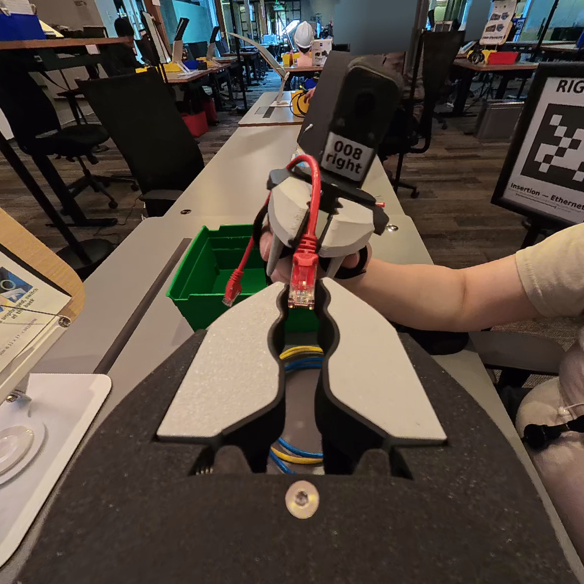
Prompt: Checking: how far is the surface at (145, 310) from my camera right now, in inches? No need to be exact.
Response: Depth: 22 in.

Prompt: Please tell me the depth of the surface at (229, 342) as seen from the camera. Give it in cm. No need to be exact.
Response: Close to 9 cm.

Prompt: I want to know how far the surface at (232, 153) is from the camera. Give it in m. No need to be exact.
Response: 1.38 m, roughly.

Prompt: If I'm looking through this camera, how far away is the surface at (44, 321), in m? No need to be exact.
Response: 0.32 m from the camera.

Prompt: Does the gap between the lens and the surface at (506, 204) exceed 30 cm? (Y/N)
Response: Y

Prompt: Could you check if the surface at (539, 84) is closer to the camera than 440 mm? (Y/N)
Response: N

